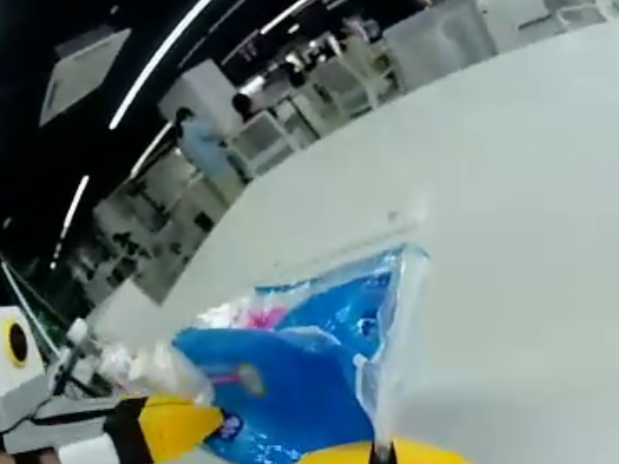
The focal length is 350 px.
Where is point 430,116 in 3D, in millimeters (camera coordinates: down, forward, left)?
(-221, 608, -215)

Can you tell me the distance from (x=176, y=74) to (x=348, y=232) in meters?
5.328

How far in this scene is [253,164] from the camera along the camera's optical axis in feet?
10.619

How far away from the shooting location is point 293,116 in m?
3.453

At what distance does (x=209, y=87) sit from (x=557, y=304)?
5.415 metres

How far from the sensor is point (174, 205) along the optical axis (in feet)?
15.912

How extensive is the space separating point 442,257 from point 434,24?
1343 mm

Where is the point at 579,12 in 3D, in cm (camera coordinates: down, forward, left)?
(-164.8, 156.8, -172.1)

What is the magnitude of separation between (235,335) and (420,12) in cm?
152.3

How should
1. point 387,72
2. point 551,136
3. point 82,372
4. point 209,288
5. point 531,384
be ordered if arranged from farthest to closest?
point 387,72 > point 82,372 > point 209,288 > point 551,136 > point 531,384

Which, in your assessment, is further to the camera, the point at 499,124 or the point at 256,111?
the point at 256,111

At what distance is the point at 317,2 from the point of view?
9.572ft

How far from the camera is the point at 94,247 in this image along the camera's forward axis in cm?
460.4

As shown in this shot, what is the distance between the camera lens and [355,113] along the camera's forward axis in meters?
2.894

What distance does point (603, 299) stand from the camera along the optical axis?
160mm

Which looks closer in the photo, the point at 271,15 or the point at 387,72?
the point at 387,72

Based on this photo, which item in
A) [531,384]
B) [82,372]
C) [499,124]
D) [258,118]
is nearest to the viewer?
[531,384]

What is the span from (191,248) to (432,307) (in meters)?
4.855

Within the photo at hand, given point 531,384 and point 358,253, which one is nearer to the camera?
point 531,384

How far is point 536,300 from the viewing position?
0.197 m

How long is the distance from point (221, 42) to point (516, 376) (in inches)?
217.21

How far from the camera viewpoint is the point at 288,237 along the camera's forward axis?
586 millimetres

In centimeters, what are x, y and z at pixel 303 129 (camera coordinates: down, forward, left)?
(-102.3, 346.1, 8.2)
